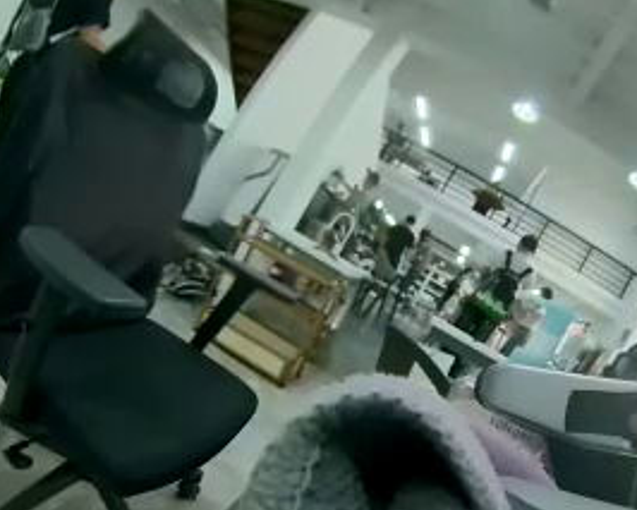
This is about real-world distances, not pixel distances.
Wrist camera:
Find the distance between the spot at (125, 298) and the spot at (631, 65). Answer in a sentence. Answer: A straight line from the spot at (125, 298) to the spot at (631, 65) would be 289cm long.
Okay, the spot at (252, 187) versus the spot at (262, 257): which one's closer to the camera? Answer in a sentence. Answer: From the camera's viewpoint, the closer of the spot at (252, 187) and the spot at (262, 257) is the spot at (262, 257).
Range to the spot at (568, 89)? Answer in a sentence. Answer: The spot at (568, 89) is at a depth of 227cm.
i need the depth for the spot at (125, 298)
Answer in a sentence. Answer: The depth at the spot at (125, 298) is 46cm.
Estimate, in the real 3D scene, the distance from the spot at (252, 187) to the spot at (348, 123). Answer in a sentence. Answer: distance from the spot at (252, 187) to the spot at (348, 123) is roughly 111cm
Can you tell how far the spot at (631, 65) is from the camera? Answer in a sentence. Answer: Relative to the camera, the spot at (631, 65) sits at a depth of 172cm.
